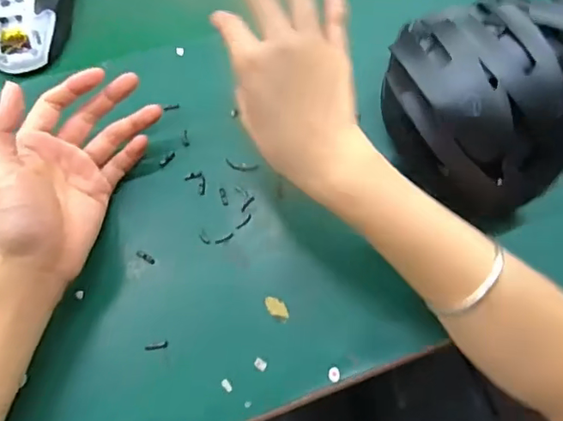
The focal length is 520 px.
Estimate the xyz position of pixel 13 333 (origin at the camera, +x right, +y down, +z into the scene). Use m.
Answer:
(-0.148, 0.066, 0.339)

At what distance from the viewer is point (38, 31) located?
456mm

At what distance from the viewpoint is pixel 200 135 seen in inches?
16.63

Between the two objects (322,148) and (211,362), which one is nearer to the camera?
(322,148)

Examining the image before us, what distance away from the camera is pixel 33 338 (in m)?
0.35

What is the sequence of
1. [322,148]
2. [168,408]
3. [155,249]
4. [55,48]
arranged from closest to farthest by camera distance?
[322,148] → [168,408] → [155,249] → [55,48]

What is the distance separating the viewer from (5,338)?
33.6 centimetres

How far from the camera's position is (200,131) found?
424 mm

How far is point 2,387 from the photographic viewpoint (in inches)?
13.43

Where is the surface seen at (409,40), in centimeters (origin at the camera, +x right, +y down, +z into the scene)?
(9.5, -12.5, 36.1)

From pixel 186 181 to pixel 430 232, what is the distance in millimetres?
194

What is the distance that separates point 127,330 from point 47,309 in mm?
50

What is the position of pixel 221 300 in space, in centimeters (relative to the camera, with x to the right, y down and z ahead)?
(-3.7, 5.8, 37.7)

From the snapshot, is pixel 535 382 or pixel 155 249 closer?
pixel 535 382

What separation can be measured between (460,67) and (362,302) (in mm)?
173

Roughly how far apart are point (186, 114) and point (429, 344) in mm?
253

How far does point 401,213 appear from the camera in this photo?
30.3cm

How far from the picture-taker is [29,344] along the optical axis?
35.2 centimetres

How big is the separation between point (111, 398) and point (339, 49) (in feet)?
0.85

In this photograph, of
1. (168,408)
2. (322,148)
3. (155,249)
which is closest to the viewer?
(322,148)

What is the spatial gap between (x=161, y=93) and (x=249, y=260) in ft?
0.52

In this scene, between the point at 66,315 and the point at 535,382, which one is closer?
the point at 535,382

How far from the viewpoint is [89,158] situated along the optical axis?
391 millimetres
